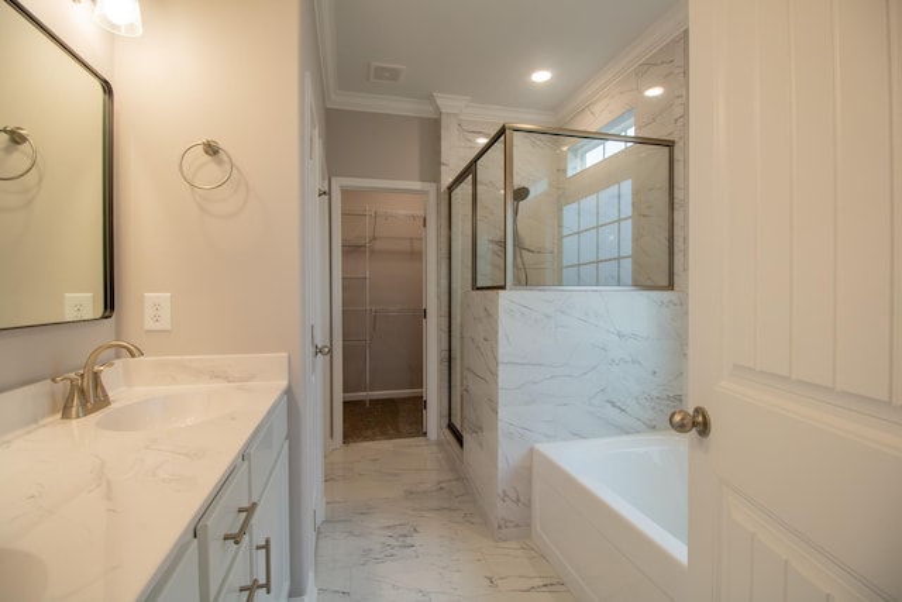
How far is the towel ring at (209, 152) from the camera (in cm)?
134.7
